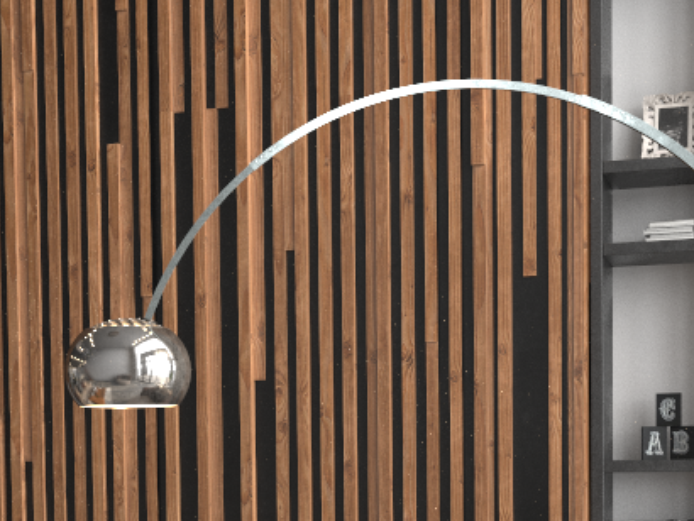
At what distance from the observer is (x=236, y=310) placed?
5.40 meters

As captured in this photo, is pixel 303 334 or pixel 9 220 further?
pixel 9 220

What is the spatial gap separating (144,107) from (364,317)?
44.6 inches

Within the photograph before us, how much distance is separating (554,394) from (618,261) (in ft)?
2.02

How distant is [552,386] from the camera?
504 centimetres

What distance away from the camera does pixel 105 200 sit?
18.3 feet

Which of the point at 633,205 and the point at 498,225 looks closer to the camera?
the point at 498,225

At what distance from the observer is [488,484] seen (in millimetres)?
5060

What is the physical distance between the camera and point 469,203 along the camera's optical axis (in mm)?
5214

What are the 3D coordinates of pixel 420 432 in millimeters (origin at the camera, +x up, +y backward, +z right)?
(-595, -5158, 258)

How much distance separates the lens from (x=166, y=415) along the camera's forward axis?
17.7ft

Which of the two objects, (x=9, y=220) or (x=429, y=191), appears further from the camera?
(x=9, y=220)

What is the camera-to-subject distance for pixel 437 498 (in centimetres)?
511

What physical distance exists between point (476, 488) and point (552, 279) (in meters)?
0.75

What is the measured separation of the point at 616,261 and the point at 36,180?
2159 millimetres

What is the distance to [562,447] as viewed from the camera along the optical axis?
502cm

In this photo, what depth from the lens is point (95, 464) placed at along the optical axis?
545 cm

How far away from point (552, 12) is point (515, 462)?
1.50m

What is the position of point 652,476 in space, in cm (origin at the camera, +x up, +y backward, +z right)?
(-78, -540, 111)

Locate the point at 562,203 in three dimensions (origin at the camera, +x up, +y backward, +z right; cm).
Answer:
(18, -513, 72)

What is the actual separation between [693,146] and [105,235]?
2125 mm
